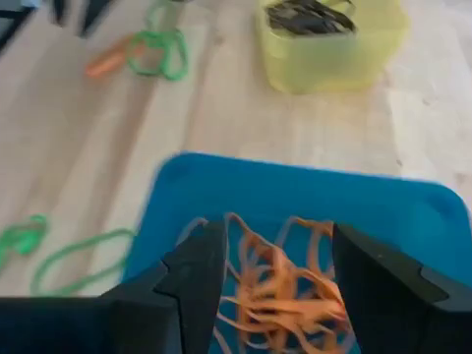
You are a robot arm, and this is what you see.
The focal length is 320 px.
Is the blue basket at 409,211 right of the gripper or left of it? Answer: right
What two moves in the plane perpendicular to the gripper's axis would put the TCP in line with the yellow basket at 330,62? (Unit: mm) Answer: right 60mm, up 53mm
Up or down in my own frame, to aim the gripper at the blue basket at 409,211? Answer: down
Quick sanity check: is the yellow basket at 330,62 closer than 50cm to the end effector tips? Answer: yes
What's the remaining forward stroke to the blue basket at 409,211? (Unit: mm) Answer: 88mm
